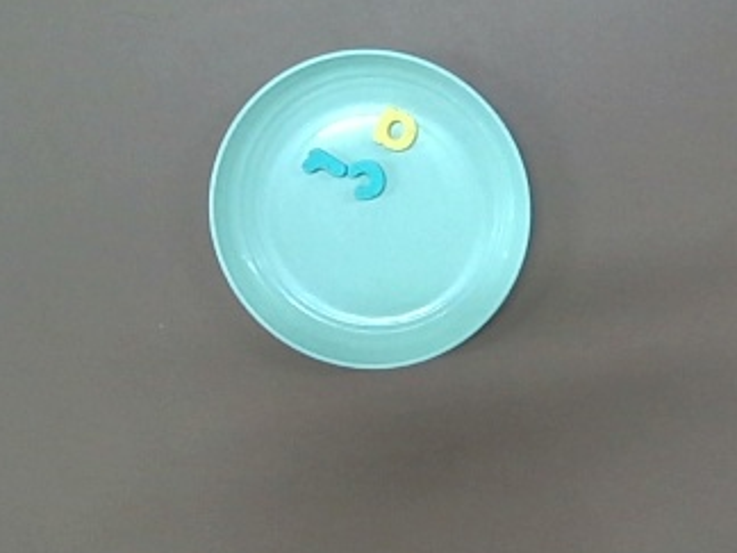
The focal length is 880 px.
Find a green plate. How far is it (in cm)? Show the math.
Location: (376, 260)
Edges: (210, 209), (528, 209)
Size in pixels = 528 - 210 = 318 px
Physical size ≈ 19.7 cm
Distance = focal length * physical size / size in pixels = 880 * 19.7 / 318 = 54.5 cm
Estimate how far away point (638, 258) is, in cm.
57.3
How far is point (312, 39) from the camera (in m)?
0.550
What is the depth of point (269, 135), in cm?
54.7
